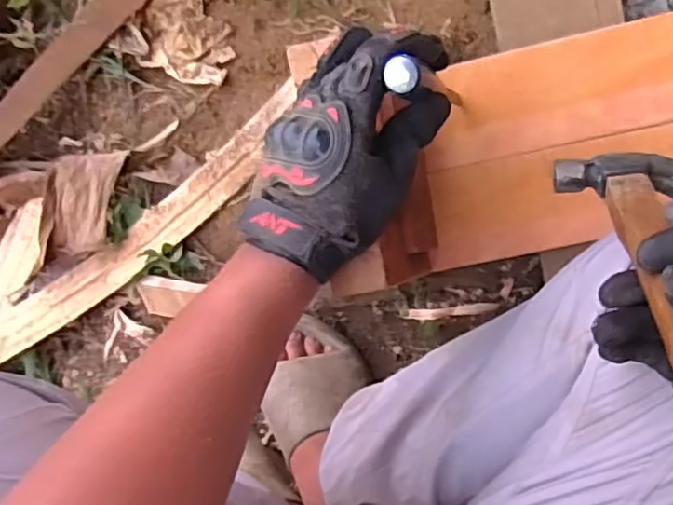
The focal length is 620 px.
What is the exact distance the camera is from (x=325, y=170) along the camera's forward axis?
0.384 m

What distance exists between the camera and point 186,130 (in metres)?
0.839

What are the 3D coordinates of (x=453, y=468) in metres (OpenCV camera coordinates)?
(0.100, 0.183, 0.500)

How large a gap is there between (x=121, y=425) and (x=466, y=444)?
0.891 ft

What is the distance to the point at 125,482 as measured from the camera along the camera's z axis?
312 millimetres

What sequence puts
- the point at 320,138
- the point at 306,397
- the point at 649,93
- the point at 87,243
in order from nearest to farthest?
1. the point at 320,138
2. the point at 649,93
3. the point at 306,397
4. the point at 87,243

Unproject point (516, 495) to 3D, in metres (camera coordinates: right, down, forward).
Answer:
(0.127, 0.172, 0.409)

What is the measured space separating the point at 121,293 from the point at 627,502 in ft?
2.140

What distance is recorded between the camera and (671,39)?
515mm

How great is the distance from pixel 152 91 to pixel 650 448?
0.751 metres

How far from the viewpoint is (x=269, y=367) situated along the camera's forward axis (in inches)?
14.91

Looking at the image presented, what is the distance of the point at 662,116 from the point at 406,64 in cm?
29.0

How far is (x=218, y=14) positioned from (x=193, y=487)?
66.8cm

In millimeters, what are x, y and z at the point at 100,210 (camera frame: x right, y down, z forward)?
(-264, -44, 818)

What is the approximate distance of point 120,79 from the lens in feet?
2.913

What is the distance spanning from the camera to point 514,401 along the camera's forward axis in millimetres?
440

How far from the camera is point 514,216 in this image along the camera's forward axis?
576 mm

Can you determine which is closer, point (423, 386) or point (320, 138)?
point (320, 138)

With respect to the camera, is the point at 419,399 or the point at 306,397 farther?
the point at 306,397

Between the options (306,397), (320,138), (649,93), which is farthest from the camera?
(306,397)

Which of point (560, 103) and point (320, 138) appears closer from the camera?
point (320, 138)

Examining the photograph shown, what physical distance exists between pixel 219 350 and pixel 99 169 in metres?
0.522

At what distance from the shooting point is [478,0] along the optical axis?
2.132 ft
